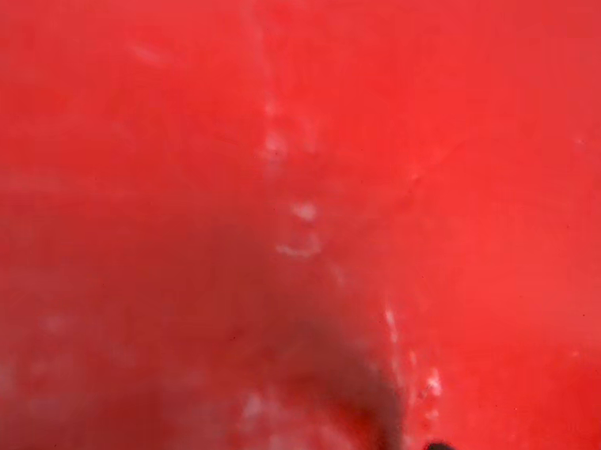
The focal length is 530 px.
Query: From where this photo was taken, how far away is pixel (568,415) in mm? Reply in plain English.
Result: By my estimate, pixel (568,415) is 194mm from the camera.
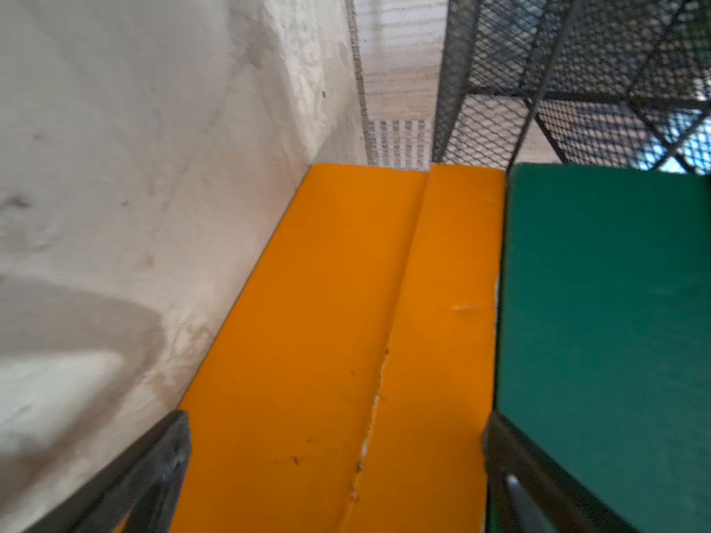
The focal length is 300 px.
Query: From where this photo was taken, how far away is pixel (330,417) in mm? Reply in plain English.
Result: By my estimate, pixel (330,417) is 107mm from the camera.
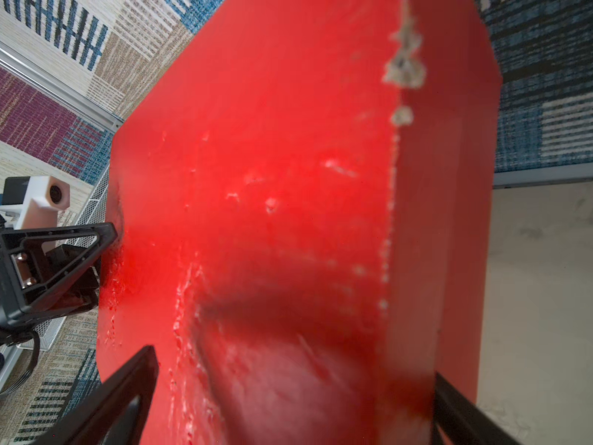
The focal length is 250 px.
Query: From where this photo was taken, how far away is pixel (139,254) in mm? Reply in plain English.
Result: By my estimate, pixel (139,254) is 168mm from the camera.
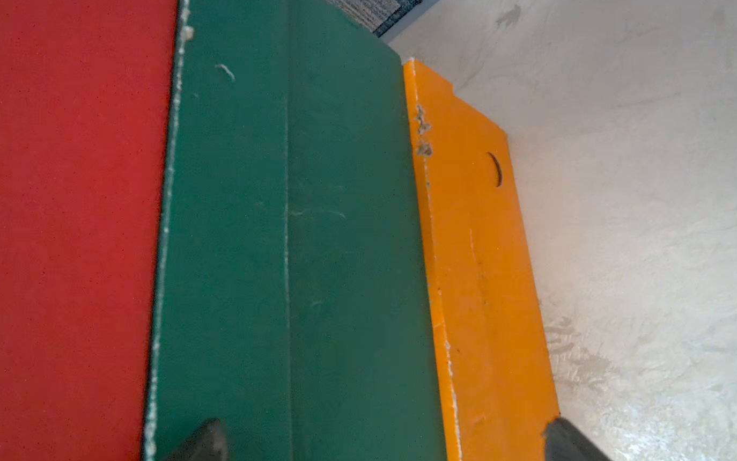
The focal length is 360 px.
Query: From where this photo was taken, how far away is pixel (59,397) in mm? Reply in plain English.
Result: By my estimate, pixel (59,397) is 83mm from the camera.
